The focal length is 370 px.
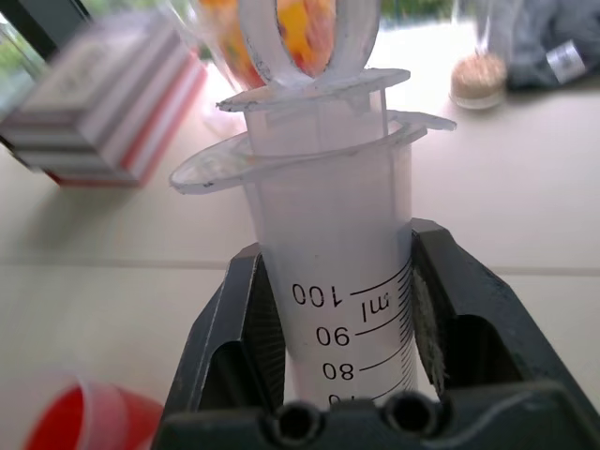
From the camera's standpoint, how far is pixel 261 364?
0.067 meters

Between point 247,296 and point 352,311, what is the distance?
0.022m

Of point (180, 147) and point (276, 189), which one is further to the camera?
point (180, 147)

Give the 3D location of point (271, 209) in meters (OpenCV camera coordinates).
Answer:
(-0.004, -0.003, 0.072)

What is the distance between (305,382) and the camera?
8.7 centimetres

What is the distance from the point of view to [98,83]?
450mm

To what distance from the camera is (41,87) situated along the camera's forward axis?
0.441 meters

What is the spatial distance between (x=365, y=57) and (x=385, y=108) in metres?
0.010

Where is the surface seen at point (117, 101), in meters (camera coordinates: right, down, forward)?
(-0.227, -0.158, 0.474)

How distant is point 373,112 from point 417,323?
47mm

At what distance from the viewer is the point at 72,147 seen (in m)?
0.447

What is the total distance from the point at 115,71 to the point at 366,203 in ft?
1.651

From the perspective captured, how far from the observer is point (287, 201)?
70 millimetres

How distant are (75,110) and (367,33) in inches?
18.21

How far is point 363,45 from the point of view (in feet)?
0.218

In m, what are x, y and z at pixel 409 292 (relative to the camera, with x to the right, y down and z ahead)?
(0.026, 0.015, 0.083)

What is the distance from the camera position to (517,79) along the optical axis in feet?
1.290

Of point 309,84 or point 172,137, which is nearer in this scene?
point 309,84

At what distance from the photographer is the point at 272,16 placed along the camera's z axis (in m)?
0.067

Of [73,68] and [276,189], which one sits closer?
[276,189]

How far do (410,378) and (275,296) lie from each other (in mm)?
40
